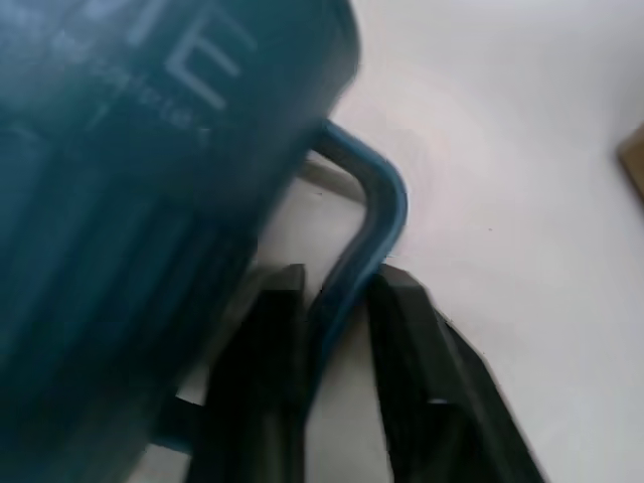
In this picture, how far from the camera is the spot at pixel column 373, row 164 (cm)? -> ~8.6 cm
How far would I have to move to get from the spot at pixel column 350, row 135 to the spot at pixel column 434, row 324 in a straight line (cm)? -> ~4.0 cm
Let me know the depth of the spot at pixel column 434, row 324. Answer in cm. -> ~6.7 cm
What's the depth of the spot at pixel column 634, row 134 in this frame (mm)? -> ~110 mm
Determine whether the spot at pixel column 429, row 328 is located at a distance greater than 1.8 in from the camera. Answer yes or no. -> Yes
